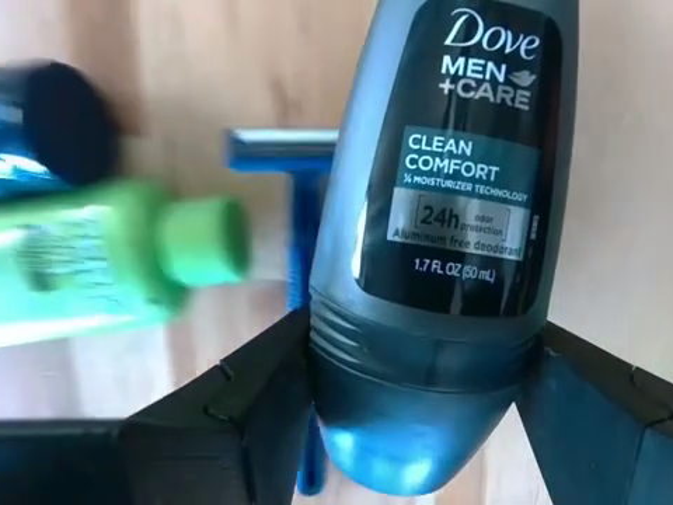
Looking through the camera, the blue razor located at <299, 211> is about 0.13 metres away.
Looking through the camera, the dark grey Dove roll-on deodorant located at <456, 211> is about 0.08 metres away.
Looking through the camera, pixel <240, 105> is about 0.13 metres away.
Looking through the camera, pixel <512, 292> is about 0.08 metres away.
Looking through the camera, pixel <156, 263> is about 0.12 metres away.
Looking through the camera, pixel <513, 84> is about 0.08 metres away.
